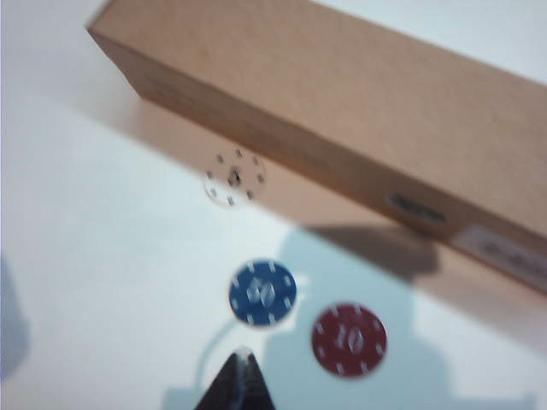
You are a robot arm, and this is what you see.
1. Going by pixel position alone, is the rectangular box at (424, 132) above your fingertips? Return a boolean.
True.
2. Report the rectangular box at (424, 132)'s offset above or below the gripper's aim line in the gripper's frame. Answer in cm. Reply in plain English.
For the arm to point straight at the rectangular box at (424, 132), its up/down shift in the gripper frame is 2.1 centimeters up.
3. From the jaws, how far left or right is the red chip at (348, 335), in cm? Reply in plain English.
For the fingers to line up with the red chip at (348, 335), the hand should shift 4.5 centimeters to the right.
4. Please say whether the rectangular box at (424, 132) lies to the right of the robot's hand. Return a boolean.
true
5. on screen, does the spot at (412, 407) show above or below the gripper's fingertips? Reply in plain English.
In the photo, the spot at (412, 407) is below the gripper's fingertips.
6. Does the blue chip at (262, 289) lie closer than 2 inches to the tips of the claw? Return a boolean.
false
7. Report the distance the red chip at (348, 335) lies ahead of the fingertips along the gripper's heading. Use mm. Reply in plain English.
Looking down the gripper's axis, the fingertips are behind the red chip at (348, 335) by 80 millimeters.
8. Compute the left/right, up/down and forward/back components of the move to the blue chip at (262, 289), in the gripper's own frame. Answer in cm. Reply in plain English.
Measured from the fingertips in the gripper frame, the blue chip at (262, 289) lies 0.2 centimeters to the left, 7.6 centimeters down and 10.1 centimeters forward.
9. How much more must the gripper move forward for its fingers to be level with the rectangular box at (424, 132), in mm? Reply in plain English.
The rectangular box at (424, 132) lies ahead of the gripper tips, along the gripper axis, by 95 millimeters.
